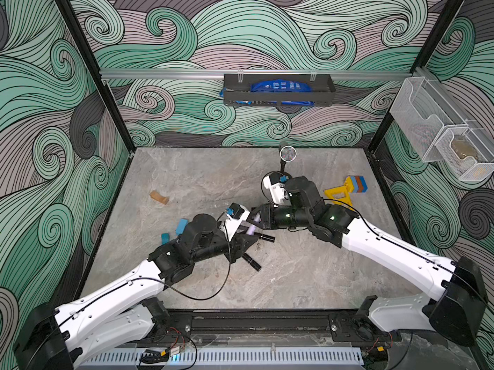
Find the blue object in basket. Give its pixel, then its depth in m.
(269, 86), 0.945 m
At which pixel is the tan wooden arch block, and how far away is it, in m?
(154, 194), 1.053 m
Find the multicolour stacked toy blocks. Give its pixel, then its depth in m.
(359, 184), 1.059 m
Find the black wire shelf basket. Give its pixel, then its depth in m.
(240, 90), 0.941 m
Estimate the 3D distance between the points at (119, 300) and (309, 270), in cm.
61.1
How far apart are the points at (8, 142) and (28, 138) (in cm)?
6.3
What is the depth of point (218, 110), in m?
1.130
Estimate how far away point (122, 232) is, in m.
0.949
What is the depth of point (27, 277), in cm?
66.5
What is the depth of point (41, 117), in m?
0.714
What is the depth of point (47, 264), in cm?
73.4
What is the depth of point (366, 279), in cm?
84.5
